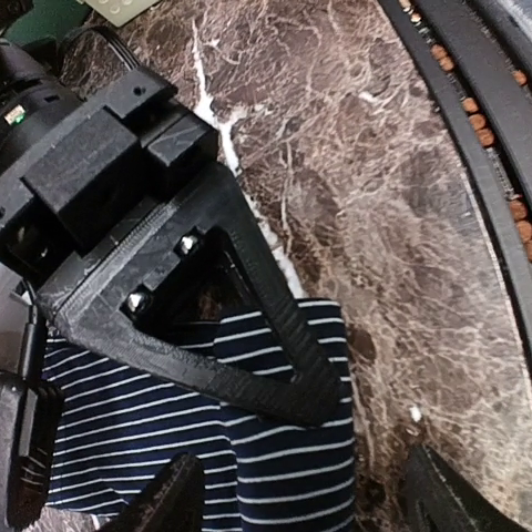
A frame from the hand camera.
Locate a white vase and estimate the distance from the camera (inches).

Not in the image

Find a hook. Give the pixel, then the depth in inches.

Not visible

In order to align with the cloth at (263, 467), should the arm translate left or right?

Left

